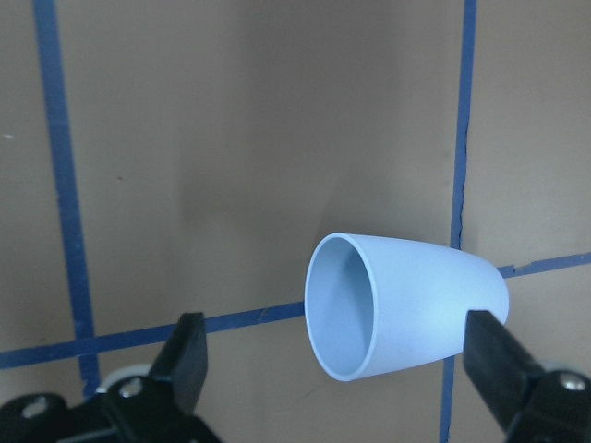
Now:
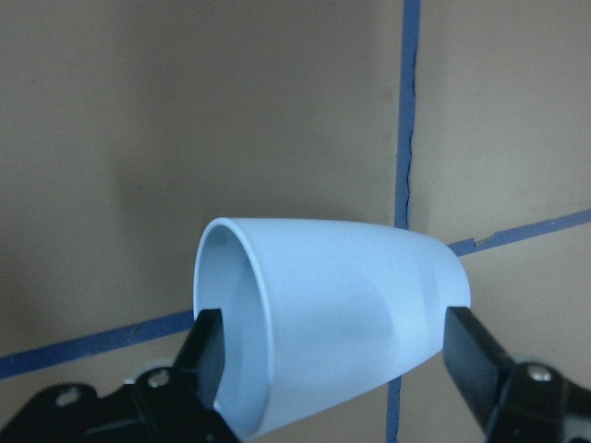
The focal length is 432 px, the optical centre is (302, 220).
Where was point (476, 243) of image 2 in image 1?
[515, 269]
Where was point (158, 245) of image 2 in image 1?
[286, 253]
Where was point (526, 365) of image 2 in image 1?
on the gripper
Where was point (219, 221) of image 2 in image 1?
[336, 235]
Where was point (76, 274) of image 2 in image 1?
[234, 269]
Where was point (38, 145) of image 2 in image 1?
[223, 183]
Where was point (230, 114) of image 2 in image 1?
[339, 166]
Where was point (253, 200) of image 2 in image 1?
[350, 225]
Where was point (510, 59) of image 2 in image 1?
[540, 129]
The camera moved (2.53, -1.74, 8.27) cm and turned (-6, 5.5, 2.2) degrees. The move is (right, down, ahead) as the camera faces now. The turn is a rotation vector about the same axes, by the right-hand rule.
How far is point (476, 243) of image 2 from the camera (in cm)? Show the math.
Same point in image 1: (515, 269)
Lens distortion: small
Corrected for the turn = (515, 269) rotated by (6, -5.5, -2.2) degrees = (465, 215)
Shift in y = 215 − 243 = -28 px
Pixels from centre = 215 − 220 = -5 px
Depth = (focal length × move down − pixels from centre × move ahead) ÷ shift = (432 × (-1.74) − (-5) × 8.27) ÷ (-28) = (-751.68 − (-41.35)) ÷ (-28) = -710.33 ÷ (-28) = 25.4 cm
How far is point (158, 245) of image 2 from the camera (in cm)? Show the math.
Same point in image 1: (286, 253)
Lens distortion: small
Corrected for the turn = (286, 253) rotated by (6, -5.5, -2.2) degrees = (245, 209)
Shift in x = 245 − 158 = 87 px
Pixels from centre = 245 − 302 = -57 px
Depth = (focal length × move right − pixels from centre × move ahead) ÷ shift = (432 × 2.53 − (-57) × 8.27) ÷ 87 = (1092.96 − (-471.39)) ÷ 87 = 1564.35 ÷ 87 = 18.0 cm
